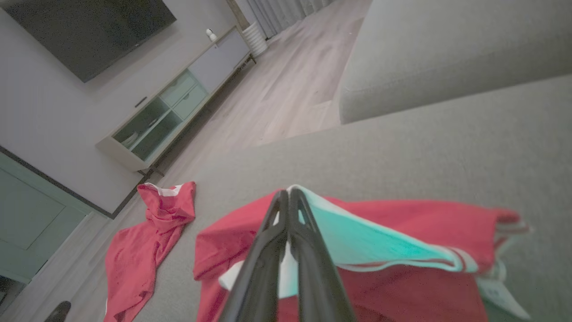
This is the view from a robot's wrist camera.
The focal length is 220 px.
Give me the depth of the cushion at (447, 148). 9.0 in
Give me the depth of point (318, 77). 59.9 in
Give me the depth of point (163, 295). 12.9 in
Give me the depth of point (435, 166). 8.7 in
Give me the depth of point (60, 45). 62.6 in
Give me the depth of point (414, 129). 10.8 in
